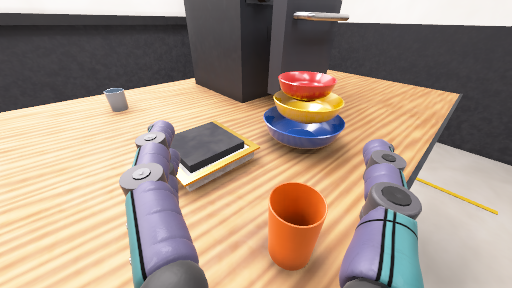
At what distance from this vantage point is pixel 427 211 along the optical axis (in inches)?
54.55

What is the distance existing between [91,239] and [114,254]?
0.163 ft

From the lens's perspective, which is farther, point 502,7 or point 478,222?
point 502,7

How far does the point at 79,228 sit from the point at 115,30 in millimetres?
2421

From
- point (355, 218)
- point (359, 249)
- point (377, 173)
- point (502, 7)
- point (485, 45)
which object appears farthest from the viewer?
point (485, 45)

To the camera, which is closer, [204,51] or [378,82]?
[204,51]

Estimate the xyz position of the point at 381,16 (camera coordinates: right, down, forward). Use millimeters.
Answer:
(1356, -1377, 2144)

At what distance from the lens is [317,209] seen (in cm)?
24.4

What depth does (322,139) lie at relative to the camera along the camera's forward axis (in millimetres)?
425

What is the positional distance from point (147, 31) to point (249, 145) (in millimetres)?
2449

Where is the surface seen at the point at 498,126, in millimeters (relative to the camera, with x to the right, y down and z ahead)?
(2217, -160, 1815)

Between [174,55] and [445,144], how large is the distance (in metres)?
3.271

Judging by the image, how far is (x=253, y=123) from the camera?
23.80 inches

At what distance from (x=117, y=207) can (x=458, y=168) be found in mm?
2537

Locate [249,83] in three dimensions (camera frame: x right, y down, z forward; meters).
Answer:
(-0.024, -0.223, 0.730)

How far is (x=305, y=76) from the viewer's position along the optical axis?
502 millimetres

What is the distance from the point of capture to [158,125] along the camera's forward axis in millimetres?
85

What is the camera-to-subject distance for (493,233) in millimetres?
1248

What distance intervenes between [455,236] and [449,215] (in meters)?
0.181

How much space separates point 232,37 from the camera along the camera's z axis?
25.84 inches

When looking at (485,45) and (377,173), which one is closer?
(377,173)

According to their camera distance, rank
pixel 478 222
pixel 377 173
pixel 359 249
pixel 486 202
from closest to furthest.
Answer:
pixel 359 249 < pixel 377 173 < pixel 478 222 < pixel 486 202

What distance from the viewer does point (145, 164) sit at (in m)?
0.061
